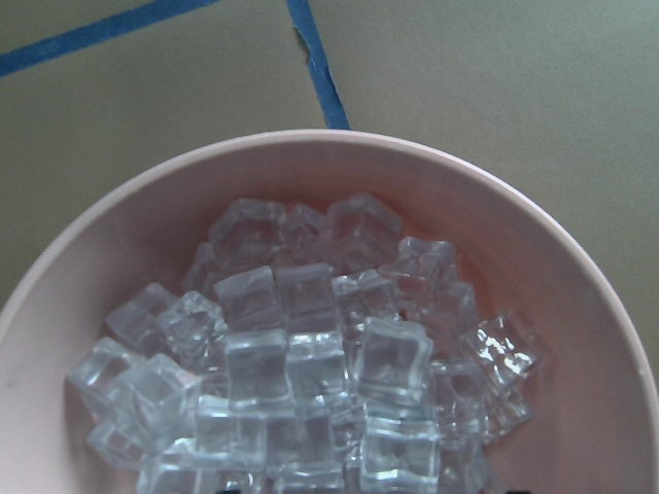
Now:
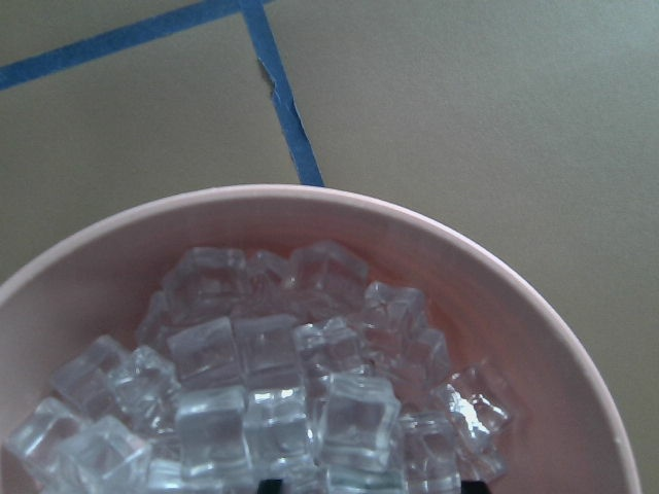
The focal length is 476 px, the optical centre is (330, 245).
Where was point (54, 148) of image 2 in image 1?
[102, 113]
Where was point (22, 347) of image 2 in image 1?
[86, 284]
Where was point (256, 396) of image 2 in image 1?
[296, 338]
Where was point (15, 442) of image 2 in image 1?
[78, 373]
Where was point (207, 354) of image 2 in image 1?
[250, 299]
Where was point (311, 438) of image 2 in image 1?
[347, 379]
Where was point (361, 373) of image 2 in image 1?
[395, 319]
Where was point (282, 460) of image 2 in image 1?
[320, 398]
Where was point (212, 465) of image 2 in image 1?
[256, 401]
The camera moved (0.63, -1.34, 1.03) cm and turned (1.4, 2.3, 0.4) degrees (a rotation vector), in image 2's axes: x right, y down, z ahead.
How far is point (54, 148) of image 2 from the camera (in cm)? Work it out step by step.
Match in image 1: (102, 113)
Lens distortion: small
With the camera's turn undone = (102, 113) rotated by (-1.4, -2.3, -0.4) degrees = (79, 125)
Shift in x = 79 - 54 = 25 px
Pixels from centre = 79 - 330 = -251 px
Depth = (focal length * move right - pixels from centre * move ahead) / shift = (476 * 0.63 - (-251) * 1.03) / 25 = (299.88 - (-258.53)) / 25 = 558.41 / 25 = 22.3 cm
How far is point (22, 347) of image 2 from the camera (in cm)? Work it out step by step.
Match in image 1: (86, 284)
Lens distortion: small
With the camera's turn undone = (86, 284) rotated by (-1.4, -2.3, -0.4) degrees = (61, 299)
Shift in y = 299 - 347 = -48 px
Pixels from centre = 299 - 245 = 54 px
Depth = (focal length * move down - pixels from centre * move ahead) / shift = (476 * (-1.34) - 54 * 1.03) / (-48) = (-637.84 - 55.62) / (-48) = -693.46 / (-48) = 14.4 cm
